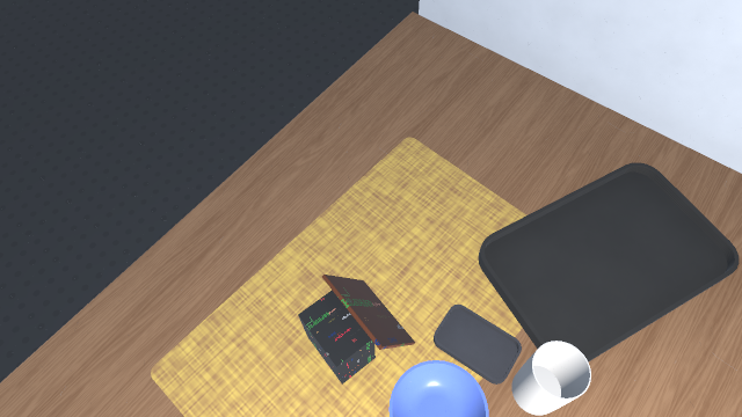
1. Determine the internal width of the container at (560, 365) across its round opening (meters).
0.049
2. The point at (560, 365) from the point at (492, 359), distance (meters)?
0.071
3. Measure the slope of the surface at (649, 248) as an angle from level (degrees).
0
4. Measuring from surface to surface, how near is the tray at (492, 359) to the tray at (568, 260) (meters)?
0.016
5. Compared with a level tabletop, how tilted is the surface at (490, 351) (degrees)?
0
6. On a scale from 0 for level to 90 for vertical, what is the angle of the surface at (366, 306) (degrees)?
61
